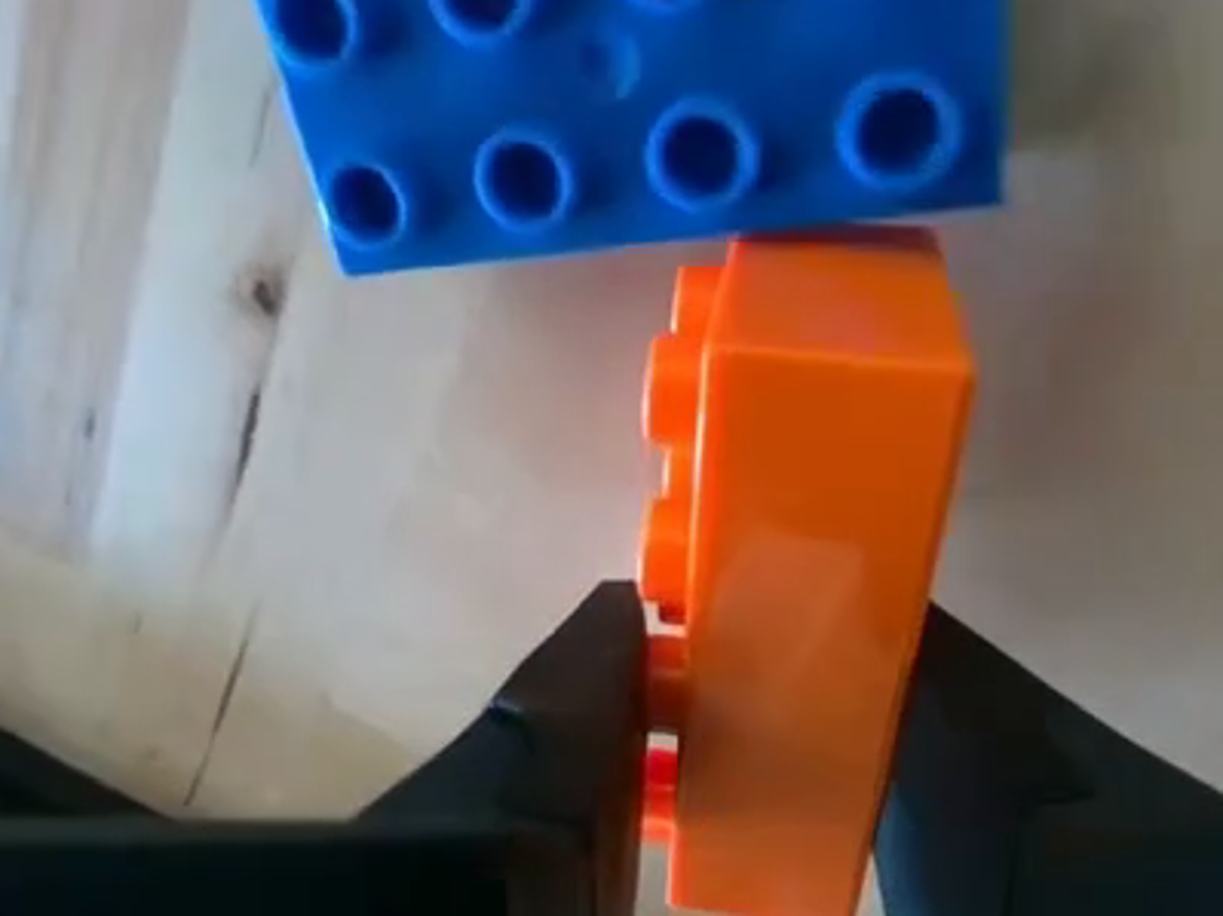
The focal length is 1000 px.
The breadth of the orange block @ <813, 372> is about 2.4cm.
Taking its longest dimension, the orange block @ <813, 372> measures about 6.4cm.
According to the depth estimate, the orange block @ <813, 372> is 6.8cm from the camera.
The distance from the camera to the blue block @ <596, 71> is 8.0cm.
